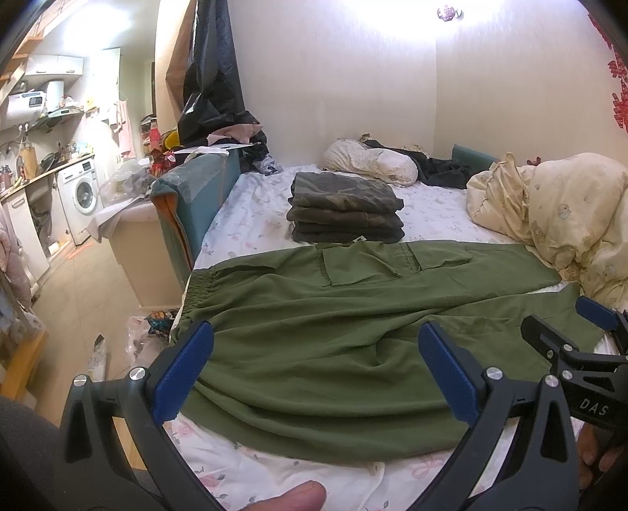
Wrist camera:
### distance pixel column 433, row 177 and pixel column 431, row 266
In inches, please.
About 34 in, straight-line.

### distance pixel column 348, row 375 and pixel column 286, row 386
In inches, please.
About 3 in, straight-line.

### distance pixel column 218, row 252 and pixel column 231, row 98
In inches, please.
About 40 in, straight-line.

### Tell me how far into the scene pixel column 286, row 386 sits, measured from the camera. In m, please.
Depth: 0.27 m.

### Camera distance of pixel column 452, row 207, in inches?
Close to 35 in.

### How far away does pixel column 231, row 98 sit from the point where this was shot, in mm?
1062 mm, roughly.

